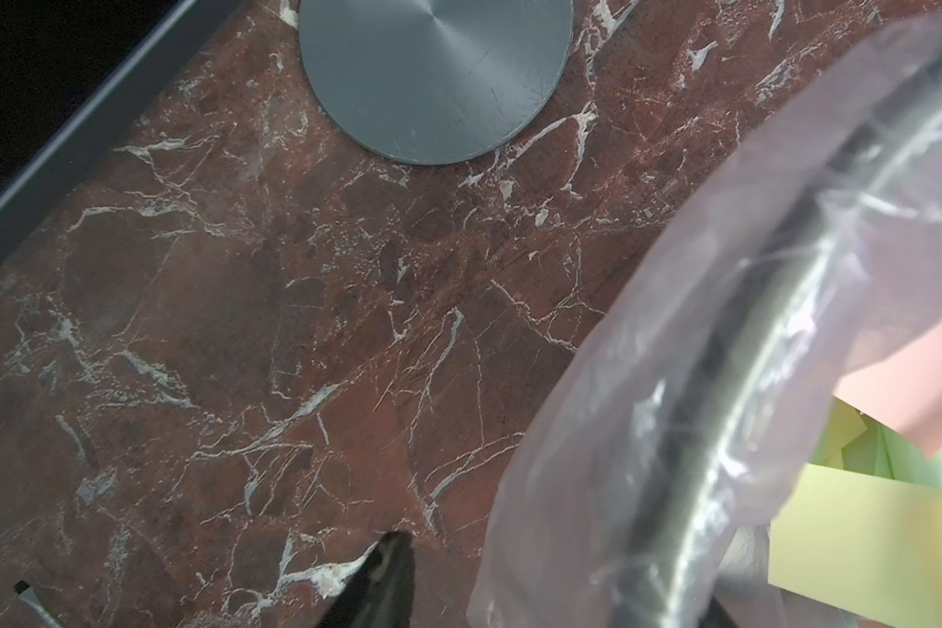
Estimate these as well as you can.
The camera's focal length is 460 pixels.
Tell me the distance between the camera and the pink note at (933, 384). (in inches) Roughly 7.3 inches from the viewpoint.
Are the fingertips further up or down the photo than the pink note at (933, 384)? The fingertips are further down in the photo.
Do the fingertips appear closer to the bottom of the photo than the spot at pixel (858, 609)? No.
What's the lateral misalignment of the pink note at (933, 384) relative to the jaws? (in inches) Roughly 6.5 inches to the right for the pink note at (933, 384).
